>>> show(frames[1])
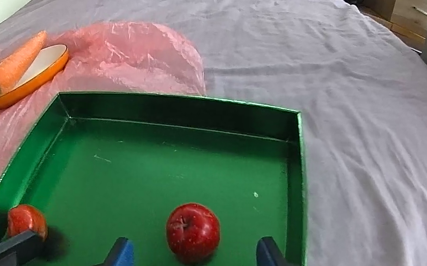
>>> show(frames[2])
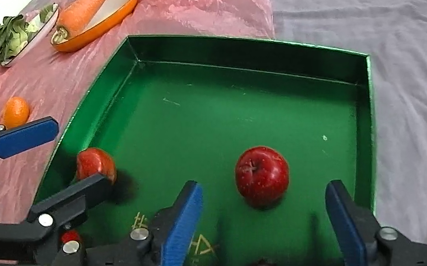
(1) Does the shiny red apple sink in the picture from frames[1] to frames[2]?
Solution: no
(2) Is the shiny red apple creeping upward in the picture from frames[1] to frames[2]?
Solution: yes
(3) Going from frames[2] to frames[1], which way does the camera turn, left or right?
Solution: right
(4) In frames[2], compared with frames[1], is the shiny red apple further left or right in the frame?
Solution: right
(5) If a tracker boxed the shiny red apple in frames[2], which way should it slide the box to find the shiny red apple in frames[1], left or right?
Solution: left
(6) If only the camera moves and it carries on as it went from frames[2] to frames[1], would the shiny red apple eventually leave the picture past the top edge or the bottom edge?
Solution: the bottom edge
